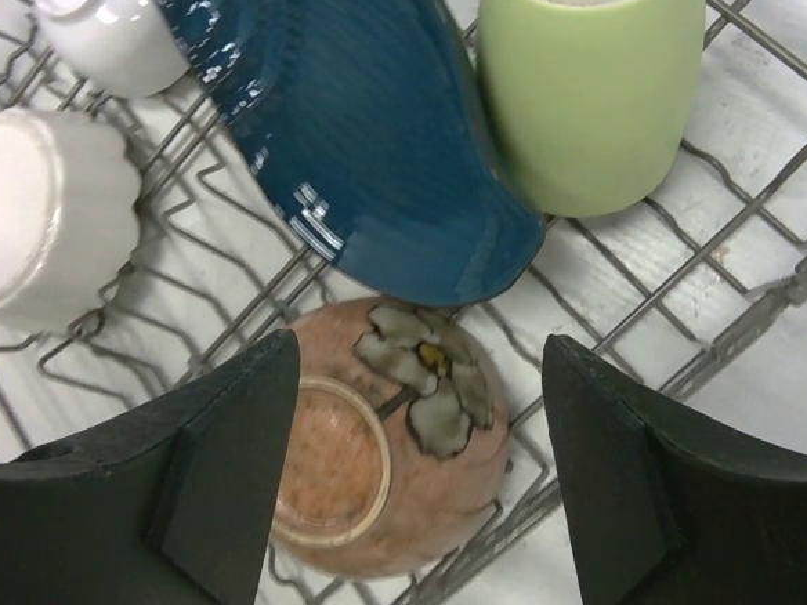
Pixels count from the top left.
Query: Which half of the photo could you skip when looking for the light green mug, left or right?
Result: left
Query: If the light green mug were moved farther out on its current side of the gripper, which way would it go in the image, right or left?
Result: right
